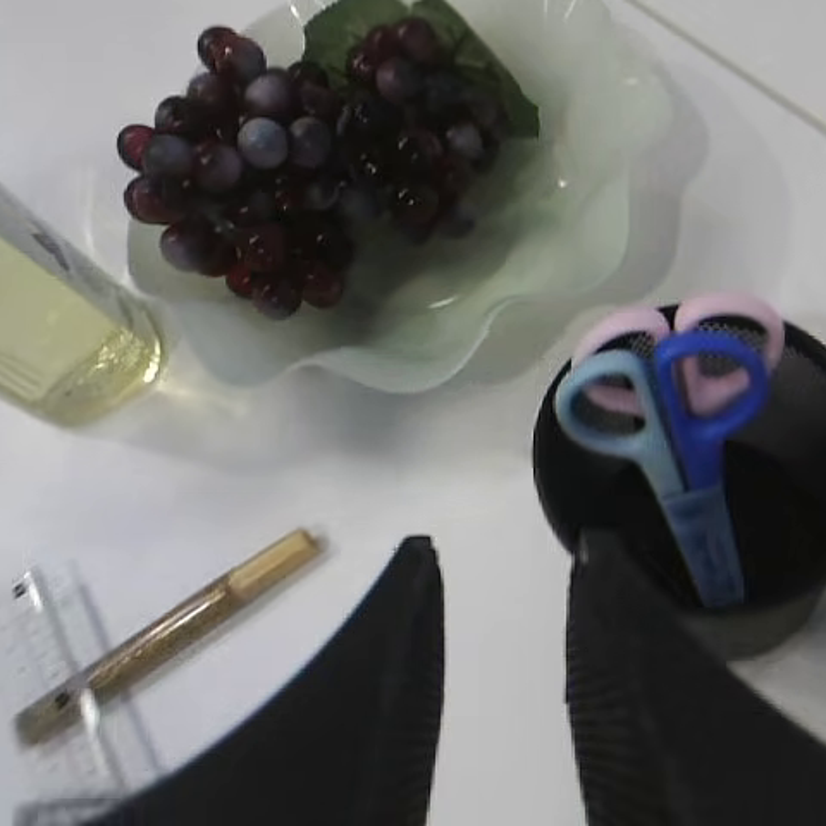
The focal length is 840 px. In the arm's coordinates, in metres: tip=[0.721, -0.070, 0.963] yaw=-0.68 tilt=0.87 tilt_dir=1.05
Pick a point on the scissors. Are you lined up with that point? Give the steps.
Scissors: at (678, 432)
Going straight down, the gripper lands at: (592, 676)
Gap right in the image ≈ 0.032 m
Gap up in the image ≈ 0.051 m
Image right, in the arm's axes = (cos(yaw), sin(yaw)) = (cos(-0.68), sin(-0.68)) = (0.778, -0.629)
Image up, in the arm's axes = (-sin(yaw), cos(yaw)) = (0.629, 0.778)
Move = gap right × image right + gap up × image up = 0.032 × (0.778, -0.629) + 0.051 × (0.629, 0.778) = (0.057, 0.020) m
Goal = tip + move = (0.721, -0.070) + (0.057, 0.020) = (0.778, -0.050) m
Length of the move = √(0.057² + 0.020²) = 0.060 m
Lined up (within 0.02 m)? 0.060 ≥ 0.02, so no
